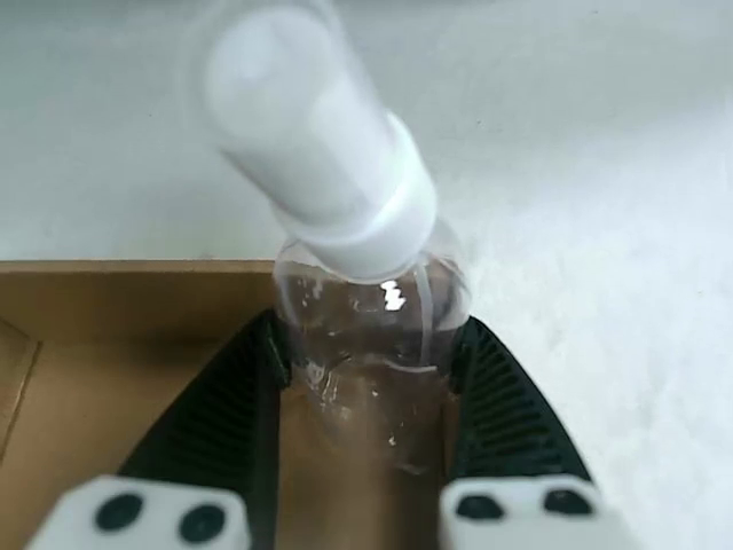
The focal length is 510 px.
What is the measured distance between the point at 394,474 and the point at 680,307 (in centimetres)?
11.9

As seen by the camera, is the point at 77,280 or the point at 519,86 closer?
the point at 77,280

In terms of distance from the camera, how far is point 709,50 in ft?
0.788

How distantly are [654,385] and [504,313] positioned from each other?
0.055 m

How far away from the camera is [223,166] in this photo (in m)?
0.228

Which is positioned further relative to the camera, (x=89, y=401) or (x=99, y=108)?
(x=99, y=108)

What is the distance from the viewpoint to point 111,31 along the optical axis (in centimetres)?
26.9

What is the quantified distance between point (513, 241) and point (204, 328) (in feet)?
0.394

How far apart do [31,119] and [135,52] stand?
0.060m

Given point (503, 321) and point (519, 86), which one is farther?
point (519, 86)

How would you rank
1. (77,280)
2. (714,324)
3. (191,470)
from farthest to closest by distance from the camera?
(714,324)
(77,280)
(191,470)

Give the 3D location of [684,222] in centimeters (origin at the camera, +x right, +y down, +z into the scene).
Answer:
(12.0, -2.0, 20.3)

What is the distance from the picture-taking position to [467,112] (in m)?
0.236

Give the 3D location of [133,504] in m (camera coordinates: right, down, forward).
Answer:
(-0.034, 0.032, 0.073)

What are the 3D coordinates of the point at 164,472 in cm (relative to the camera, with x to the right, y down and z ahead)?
(-3.4, 3.1, 8.2)

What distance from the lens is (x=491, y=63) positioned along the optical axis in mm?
250

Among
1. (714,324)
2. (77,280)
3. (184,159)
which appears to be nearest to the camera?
(77,280)

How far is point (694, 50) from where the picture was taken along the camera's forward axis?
0.241m

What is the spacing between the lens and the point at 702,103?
0.227 meters

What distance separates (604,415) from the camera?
17.3cm

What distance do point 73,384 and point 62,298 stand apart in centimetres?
4.2

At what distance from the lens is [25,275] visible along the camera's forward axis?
0.483 ft

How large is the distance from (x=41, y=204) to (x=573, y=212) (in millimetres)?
222
